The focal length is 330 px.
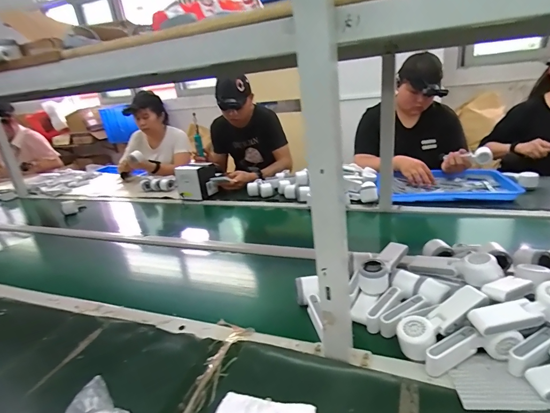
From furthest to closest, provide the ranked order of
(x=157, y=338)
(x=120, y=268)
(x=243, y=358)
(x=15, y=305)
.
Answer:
(x=120, y=268)
(x=15, y=305)
(x=157, y=338)
(x=243, y=358)

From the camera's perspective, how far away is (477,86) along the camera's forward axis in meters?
2.401

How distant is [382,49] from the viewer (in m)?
0.914

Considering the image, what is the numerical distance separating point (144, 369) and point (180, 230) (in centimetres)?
101.2

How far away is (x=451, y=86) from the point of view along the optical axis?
8.123 feet

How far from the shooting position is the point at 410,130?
5.205 ft

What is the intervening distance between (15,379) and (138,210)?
1.112 meters

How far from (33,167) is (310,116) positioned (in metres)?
2.008

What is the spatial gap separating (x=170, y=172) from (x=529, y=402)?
1815mm

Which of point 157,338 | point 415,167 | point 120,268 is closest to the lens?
point 157,338

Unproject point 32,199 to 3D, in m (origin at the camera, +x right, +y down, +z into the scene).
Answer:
(-1.290, -0.039, 1.817)

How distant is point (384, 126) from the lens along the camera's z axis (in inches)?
40.64

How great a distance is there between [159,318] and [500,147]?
5.072 ft

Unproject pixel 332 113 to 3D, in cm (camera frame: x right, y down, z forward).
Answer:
(26.3, -41.9, 146.0)

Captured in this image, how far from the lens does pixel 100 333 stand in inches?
27.08

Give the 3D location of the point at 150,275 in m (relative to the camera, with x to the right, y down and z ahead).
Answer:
(-0.750, 0.421, 2.034)

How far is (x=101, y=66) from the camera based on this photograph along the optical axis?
0.532 m

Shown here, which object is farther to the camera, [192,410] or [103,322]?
[103,322]

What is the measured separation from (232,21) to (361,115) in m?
1.340

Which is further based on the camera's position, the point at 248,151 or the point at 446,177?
the point at 248,151

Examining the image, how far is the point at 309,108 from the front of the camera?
1482 mm

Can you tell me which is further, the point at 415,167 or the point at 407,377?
the point at 415,167

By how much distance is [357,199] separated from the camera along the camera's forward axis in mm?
1191
